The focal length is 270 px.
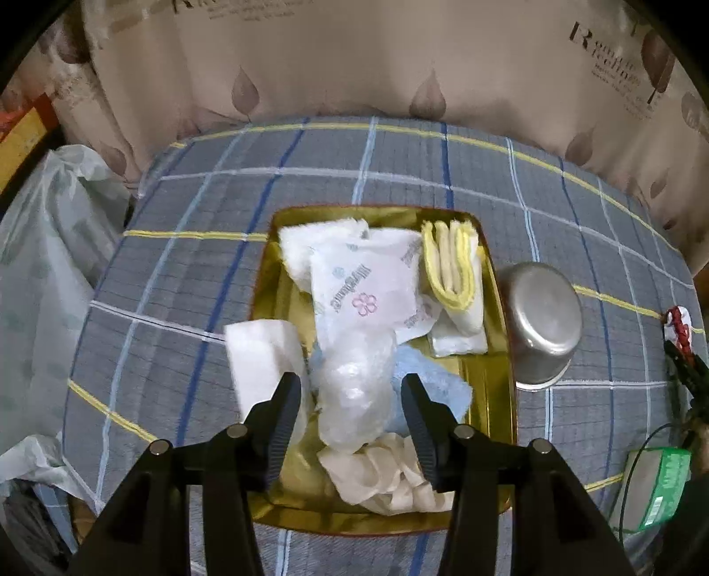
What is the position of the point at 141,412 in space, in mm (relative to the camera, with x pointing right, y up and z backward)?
(-197, -101, -185)

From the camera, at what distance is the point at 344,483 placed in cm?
14.2

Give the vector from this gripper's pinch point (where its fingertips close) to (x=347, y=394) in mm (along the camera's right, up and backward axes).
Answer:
(-1, -12, -7)

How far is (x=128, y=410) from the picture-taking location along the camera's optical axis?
7.29 inches

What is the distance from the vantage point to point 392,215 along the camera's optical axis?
215mm

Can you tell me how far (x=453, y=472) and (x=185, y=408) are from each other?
216 mm

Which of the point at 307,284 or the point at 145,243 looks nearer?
the point at 307,284

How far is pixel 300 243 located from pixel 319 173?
0.155 m

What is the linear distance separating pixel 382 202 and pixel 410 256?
0.418 feet

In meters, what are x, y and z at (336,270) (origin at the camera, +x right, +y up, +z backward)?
(-0.008, 0.023, -0.176)

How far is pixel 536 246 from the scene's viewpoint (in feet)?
0.835

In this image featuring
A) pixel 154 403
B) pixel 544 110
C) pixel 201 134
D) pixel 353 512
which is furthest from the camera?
pixel 201 134

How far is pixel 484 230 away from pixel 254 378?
26.4cm

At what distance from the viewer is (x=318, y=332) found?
16.8 cm

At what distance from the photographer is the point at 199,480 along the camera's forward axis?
0.062 metres

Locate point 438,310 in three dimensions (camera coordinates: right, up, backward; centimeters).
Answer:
(6.1, -0.4, -18.0)

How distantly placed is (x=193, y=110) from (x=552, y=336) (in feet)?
1.997

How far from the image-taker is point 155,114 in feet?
0.947

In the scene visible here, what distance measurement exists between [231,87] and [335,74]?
176 millimetres

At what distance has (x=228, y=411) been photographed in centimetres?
19.1

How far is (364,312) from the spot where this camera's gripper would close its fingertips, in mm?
45

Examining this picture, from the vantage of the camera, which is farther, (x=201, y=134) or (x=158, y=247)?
(x=201, y=134)

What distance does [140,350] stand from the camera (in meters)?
0.211

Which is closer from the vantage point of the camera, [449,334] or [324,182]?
[449,334]

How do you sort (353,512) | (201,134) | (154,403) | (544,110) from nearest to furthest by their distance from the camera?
(353,512), (154,403), (544,110), (201,134)

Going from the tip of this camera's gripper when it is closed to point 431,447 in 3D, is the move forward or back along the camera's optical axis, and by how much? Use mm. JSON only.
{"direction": "back", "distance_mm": 57}

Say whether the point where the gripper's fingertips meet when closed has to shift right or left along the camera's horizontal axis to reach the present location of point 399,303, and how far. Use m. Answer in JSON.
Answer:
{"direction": "right", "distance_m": 0.031}
